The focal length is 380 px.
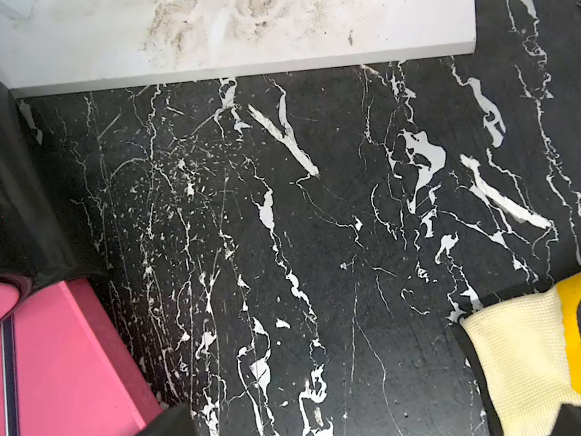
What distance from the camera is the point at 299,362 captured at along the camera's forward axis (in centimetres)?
28.2

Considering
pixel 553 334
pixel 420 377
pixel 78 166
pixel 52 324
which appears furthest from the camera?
pixel 78 166

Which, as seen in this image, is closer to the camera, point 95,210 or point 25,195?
point 25,195

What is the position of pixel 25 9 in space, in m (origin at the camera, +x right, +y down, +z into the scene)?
(-0.226, -0.174, 0.399)

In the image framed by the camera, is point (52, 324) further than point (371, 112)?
Yes

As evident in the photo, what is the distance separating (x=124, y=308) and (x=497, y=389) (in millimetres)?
283

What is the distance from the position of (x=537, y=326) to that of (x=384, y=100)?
0.179 metres

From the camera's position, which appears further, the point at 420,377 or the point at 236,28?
the point at 236,28

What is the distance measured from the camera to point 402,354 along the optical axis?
0.254 metres

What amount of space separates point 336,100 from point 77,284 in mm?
224

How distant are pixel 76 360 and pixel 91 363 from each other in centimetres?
1.3

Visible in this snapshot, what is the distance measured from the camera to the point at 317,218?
0.950ft

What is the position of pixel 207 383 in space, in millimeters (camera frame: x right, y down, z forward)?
(-56, 113, 307)

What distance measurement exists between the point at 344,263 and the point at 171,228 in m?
0.144

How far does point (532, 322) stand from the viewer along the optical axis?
21.1 cm

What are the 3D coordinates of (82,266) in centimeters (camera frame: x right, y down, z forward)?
(-14.2, 3.2, 31.6)

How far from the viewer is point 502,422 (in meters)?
0.210

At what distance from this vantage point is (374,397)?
25.9 centimetres

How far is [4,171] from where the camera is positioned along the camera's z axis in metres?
0.319

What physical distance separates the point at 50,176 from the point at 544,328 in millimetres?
383

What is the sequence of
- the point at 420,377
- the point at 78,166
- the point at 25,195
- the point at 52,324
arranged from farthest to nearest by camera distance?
the point at 78,166 → the point at 52,324 → the point at 25,195 → the point at 420,377

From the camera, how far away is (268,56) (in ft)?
1.000

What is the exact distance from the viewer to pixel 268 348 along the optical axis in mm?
291
